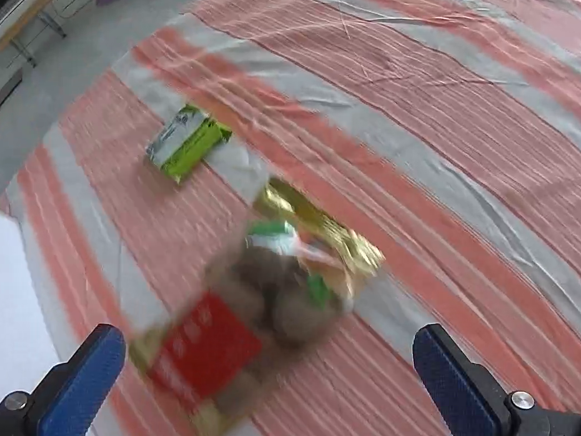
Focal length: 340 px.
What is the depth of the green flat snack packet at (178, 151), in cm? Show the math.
Physical span ≈ 5.5 cm
Edge pixels: (160, 171), (211, 116)
Span in the image = sqrt((211 - 160)^2 + (171 - 116)^2) = 75 px
Distance from the camera = focal length * physical span / span in the image = 340 * 5.5 / 75 = 24.9 cm
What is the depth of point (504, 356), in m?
0.141
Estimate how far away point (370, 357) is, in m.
0.164
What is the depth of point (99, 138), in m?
0.288
